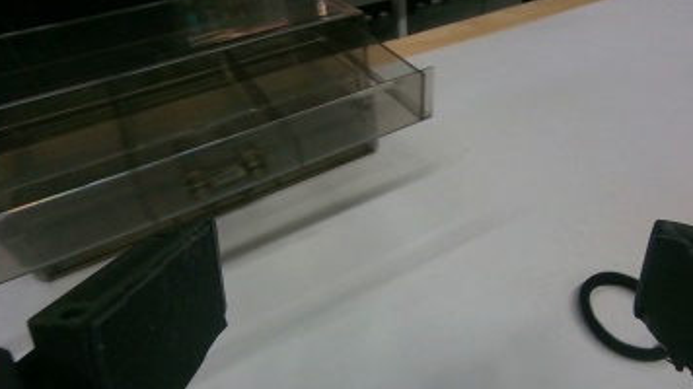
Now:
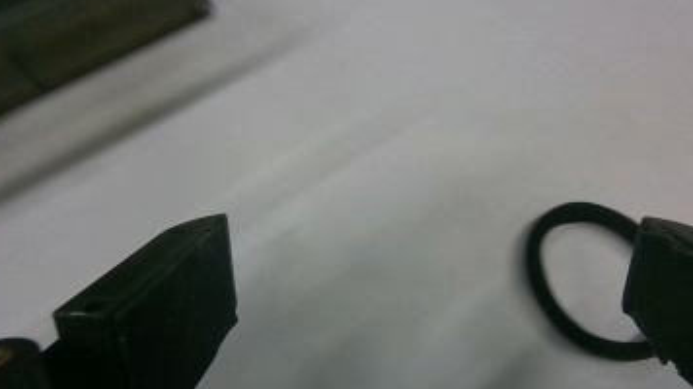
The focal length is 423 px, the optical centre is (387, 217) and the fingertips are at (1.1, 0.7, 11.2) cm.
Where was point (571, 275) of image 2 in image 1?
[610, 314]
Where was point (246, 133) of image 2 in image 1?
[400, 220]
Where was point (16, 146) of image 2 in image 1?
[262, 216]
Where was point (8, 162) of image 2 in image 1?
[258, 225]
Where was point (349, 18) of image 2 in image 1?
[462, 158]
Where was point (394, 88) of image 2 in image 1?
[492, 200]
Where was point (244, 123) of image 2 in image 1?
[399, 214]
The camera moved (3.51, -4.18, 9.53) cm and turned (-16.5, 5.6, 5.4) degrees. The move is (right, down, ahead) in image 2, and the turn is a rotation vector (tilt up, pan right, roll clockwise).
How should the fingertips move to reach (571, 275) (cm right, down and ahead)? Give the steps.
In image 1: (610, 314)
Lens distortion: small
Without the rotation = (610, 314) rotated by (16.5, -5.6, -5.4) degrees = (558, 171)
Disparity in y = 171 - 275 = -104 px
Pixels from centre = 171 - 217 = -46 px
Depth = (focal length · move down - pixels from centre · move ahead) / disparity = (423 · (-4.18) - (-46) · 9.53) / (-104) = (-1768.14 - (-438.38)) / (-104) = -1329.76 / (-104) = 12.8 cm
Right of the camera = (x - centre x) · depth / focal length = (571 - 387) · 12.8 / 423 = 5.6 cm
Down from the camera = (y - centre y) · depth / focal length = (275 - 217) · 12.8 / 423 = 1.8 cm
From the fingertips = (right, down, depth) - fingertips = (5.6, 1.8, 12.8) - (1.1, 0.7, 11.2) = (4.5, 1.1, 1.6) cm
Between the fingers? maybe
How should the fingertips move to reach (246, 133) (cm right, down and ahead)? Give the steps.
In image 1: (400, 220)
Lens distortion: small
Without the rotation = (400, 220) rotated by (16.5, -5.6, -5.4) degrees = (352, 96)
Disparity in x = 352 - 246 = 106 px
Pixels from centre = 352 - 387 = -35 px
Depth = (focal length · move right - pixels from centre · move ahead) / disparity = (423 · 3.51 - (-35) · 9.53) / 106 = (1484.73 - (-333.55)) / 106 = 1818.28 / 106 = 17.2 cm
Right of the camera = (x - centre x) · depth / focal length = (246 - 387) · 17.2 / 423 = -5.7 cm
Down from the camera = (y - centre y) · depth / focal length = (133 - 217) · 17.2 / 423 = -3.4 cm
From the fingertips = (right, down, depth) - fingertips = (-5.7, -3.4, 17.2) - (1.1, 0.7, 11.2) = (-6.8, -4.1, 6.0) cm
Between the fingers? no
